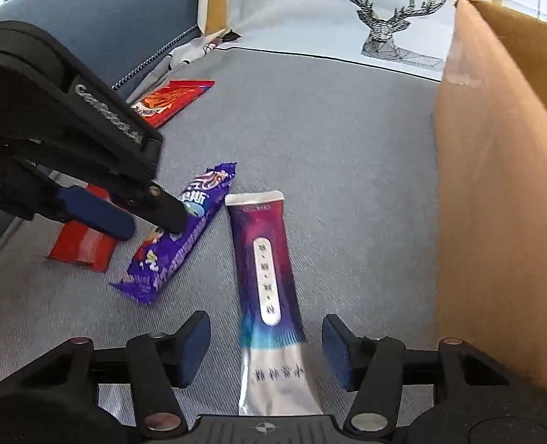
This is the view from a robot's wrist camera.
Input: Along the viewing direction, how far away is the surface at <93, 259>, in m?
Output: 0.210m
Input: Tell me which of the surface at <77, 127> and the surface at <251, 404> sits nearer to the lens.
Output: the surface at <77, 127>
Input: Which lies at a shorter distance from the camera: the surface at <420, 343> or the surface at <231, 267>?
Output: the surface at <420, 343>
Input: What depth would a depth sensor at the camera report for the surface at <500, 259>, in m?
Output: 0.115m
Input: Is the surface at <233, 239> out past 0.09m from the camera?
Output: yes
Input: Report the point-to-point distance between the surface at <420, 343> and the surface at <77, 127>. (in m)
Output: 0.190m
